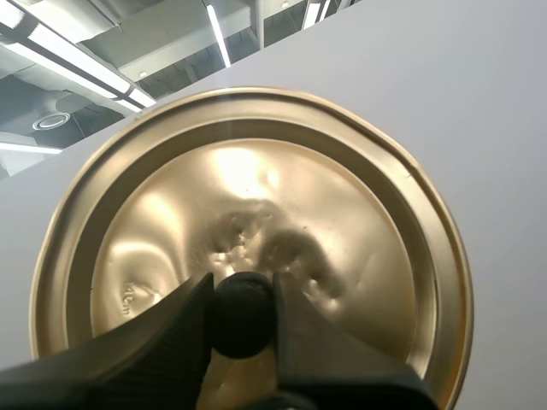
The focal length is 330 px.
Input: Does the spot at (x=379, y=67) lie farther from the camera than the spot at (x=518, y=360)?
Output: yep
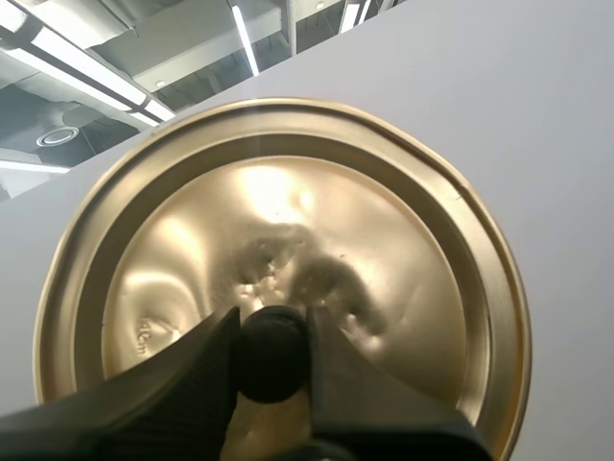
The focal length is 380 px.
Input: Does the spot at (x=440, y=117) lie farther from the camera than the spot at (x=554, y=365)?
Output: yep
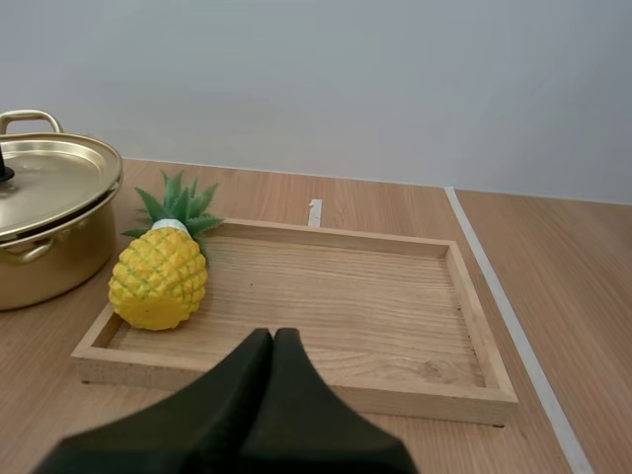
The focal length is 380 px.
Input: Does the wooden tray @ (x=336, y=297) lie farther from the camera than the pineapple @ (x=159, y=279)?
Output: yep
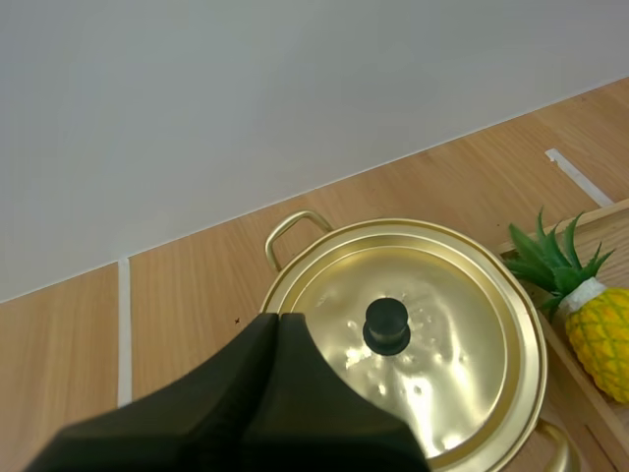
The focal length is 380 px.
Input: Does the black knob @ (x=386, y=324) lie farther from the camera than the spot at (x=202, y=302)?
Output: nope
